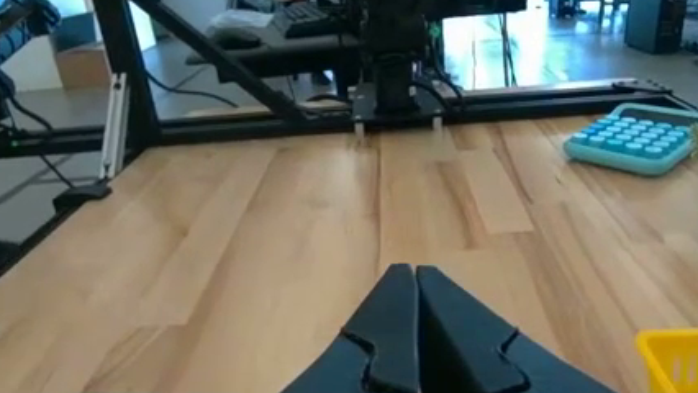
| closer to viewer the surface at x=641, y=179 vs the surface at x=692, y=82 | surface at x=641, y=179 |
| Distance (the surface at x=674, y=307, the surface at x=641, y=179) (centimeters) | 21.1 |
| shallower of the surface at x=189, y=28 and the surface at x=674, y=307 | surface at x=674, y=307 |
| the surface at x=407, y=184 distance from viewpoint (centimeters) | 56.7 |
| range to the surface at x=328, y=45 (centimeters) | 111.4 |
